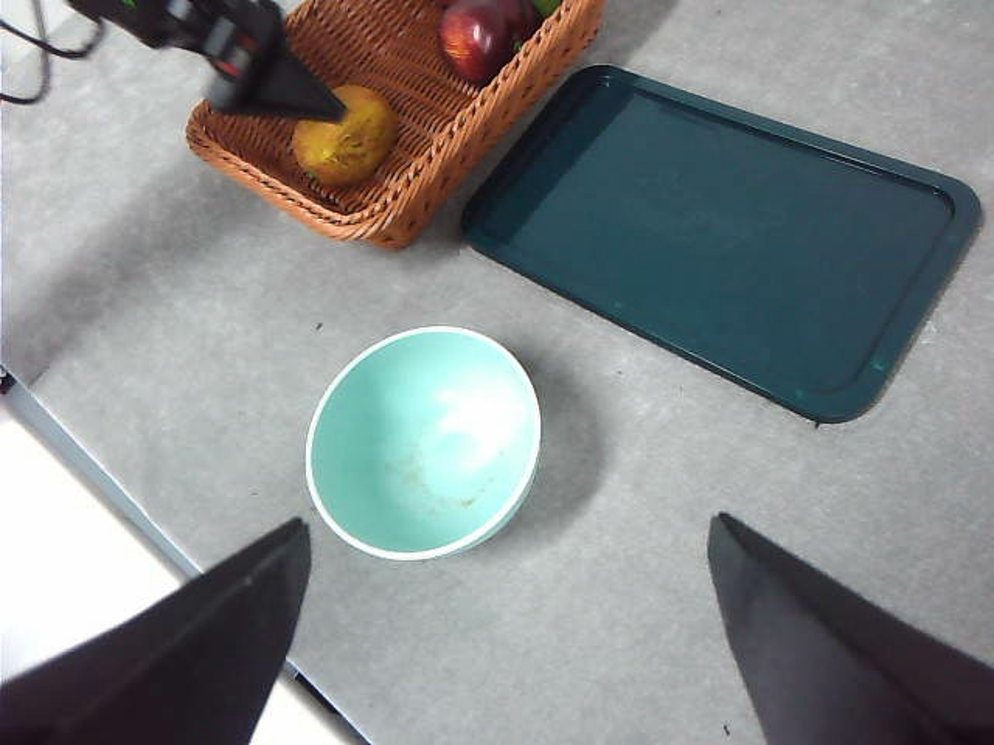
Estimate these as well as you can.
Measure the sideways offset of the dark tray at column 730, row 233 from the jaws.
Right: 129 millimeters.
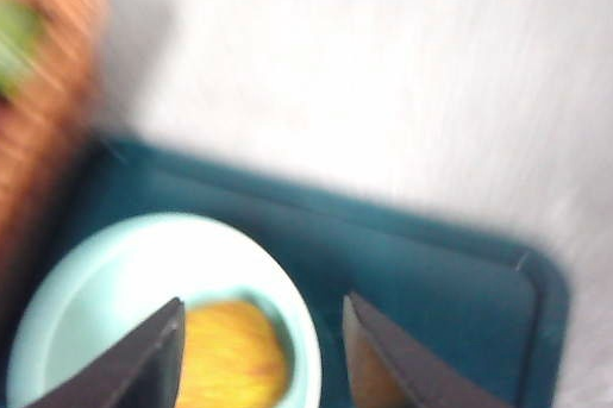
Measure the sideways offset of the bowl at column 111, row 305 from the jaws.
Left: 71 millimeters.
